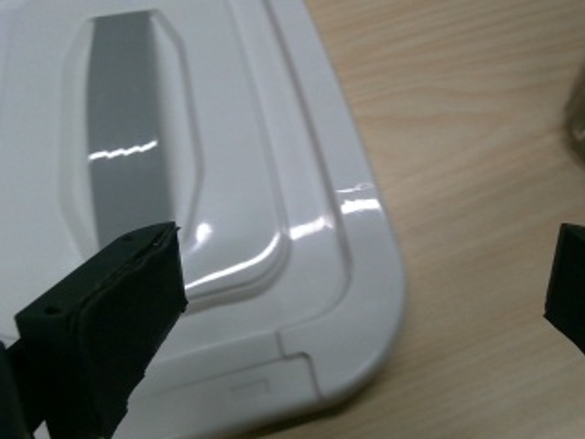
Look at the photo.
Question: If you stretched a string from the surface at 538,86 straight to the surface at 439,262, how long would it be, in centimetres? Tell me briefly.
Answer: The 3D distance between the surface at 538,86 and the surface at 439,262 comes to 10.8 centimetres.

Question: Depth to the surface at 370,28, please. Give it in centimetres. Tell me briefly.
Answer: From where the picture was taken, the surface at 370,28 is about 20.0 centimetres away.

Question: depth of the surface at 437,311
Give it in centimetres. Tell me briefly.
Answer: Along the camera's viewing axis, the surface at 437,311 is 13.5 centimetres out.

